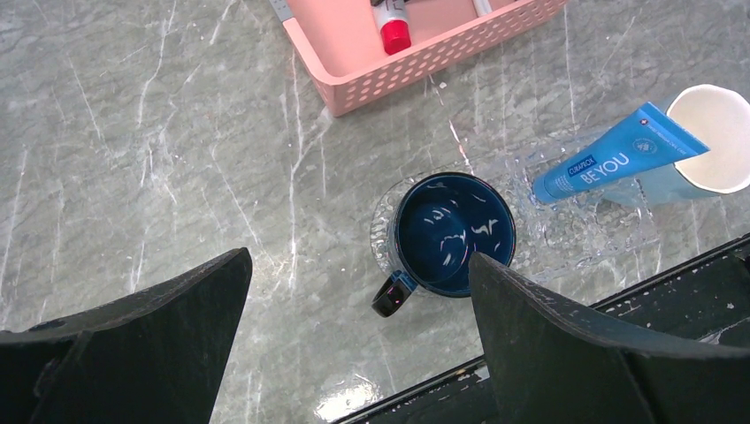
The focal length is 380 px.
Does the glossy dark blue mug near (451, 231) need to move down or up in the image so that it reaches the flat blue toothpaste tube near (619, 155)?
Up.

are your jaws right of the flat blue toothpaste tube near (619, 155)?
No.

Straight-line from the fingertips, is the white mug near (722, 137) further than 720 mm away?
No.

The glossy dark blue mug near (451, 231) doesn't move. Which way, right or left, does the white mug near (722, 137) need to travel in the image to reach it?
Left.

